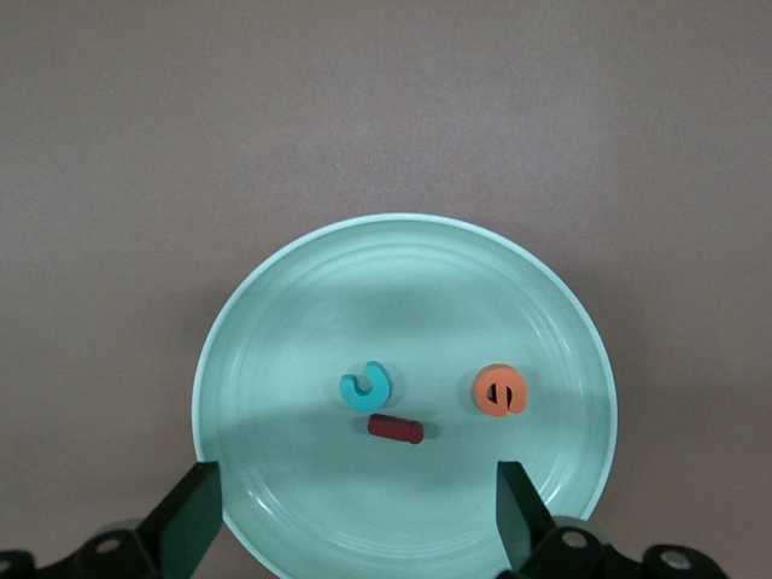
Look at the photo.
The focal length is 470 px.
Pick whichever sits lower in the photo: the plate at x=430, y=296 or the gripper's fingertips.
the gripper's fingertips
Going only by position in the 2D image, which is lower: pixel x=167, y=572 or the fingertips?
pixel x=167, y=572
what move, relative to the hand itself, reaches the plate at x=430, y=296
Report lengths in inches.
1 to the right / 2 up / 3 forward
